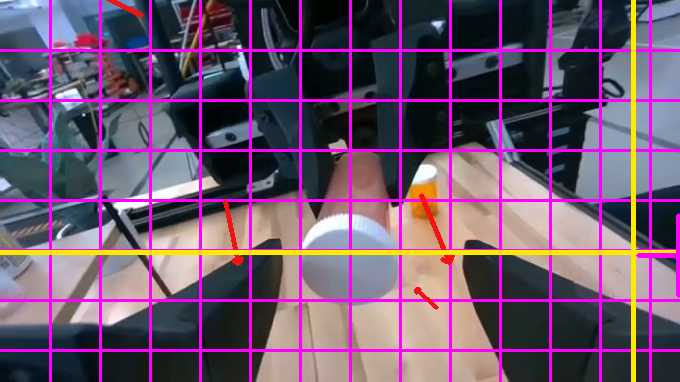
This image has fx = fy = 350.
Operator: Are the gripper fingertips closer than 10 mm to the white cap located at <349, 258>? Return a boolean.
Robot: False
